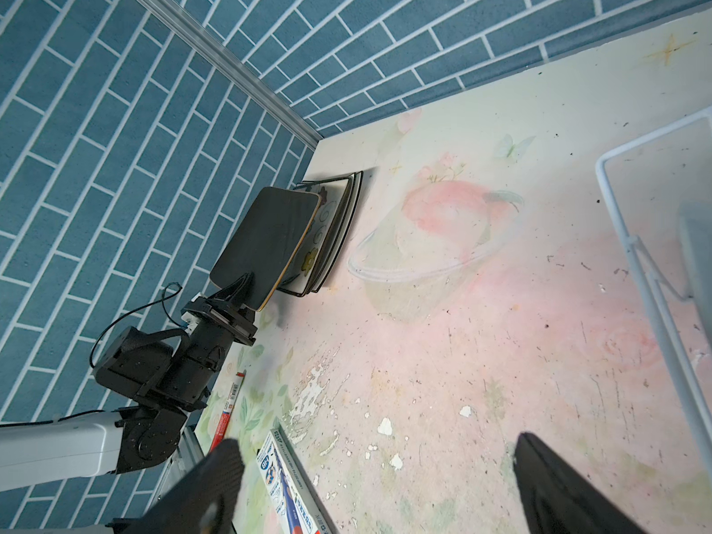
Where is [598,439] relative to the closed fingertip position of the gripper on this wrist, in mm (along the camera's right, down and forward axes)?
(176, 66, 116)

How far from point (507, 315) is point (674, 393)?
0.12 metres

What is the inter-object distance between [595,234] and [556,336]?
0.09m

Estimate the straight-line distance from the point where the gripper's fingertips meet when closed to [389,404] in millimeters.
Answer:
275

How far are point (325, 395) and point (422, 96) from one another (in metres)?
0.50

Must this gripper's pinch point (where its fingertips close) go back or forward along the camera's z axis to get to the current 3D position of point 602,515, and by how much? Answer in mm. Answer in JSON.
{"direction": "back", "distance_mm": 31}

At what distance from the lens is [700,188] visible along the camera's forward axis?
221 millimetres

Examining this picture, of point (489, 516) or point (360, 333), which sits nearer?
point (489, 516)

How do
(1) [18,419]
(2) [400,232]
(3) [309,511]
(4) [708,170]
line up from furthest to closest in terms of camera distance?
(1) [18,419] > (2) [400,232] > (3) [309,511] > (4) [708,170]

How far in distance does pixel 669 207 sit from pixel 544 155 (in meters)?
0.13

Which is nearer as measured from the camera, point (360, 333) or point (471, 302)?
point (471, 302)

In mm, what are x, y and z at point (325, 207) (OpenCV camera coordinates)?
(-54, -100, 565)

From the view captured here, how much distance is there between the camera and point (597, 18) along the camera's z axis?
335mm

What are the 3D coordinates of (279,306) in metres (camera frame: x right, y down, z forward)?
(-0.152, 0.078, 0.615)

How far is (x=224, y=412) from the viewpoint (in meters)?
0.59

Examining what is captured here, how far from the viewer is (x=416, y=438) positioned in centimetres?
30.8

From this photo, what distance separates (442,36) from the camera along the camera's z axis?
435mm

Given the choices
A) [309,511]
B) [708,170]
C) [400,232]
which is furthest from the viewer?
[400,232]

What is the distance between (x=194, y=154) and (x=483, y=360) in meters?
0.68

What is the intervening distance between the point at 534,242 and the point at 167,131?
70.0 cm

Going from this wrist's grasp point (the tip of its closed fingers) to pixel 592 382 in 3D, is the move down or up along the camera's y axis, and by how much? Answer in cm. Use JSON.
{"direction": "down", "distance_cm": 3.1}

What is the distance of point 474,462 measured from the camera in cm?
26.1

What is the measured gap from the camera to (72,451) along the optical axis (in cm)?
33.3

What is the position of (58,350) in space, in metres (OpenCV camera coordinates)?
(-0.535, 0.143, 0.571)

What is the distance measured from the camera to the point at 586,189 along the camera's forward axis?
28.1 centimetres

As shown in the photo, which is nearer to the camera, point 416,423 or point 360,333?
point 416,423

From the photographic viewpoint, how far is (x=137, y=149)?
61.7 cm
